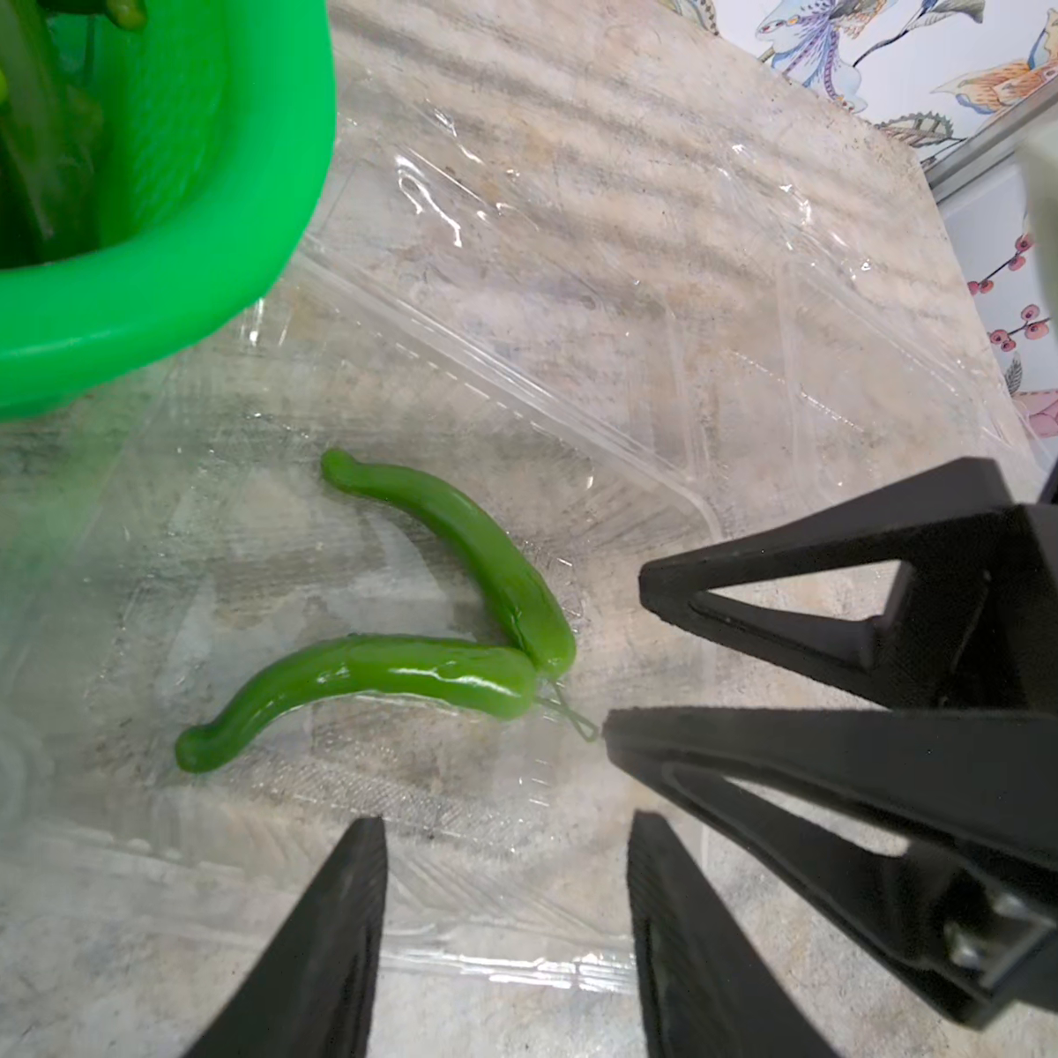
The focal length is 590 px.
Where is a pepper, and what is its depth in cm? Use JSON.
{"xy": [446, 670], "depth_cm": 15.3}
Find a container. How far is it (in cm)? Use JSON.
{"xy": [217, 560], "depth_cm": 16.9}
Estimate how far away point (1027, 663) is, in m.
0.10
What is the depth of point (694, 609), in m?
0.15
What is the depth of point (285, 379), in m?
0.19
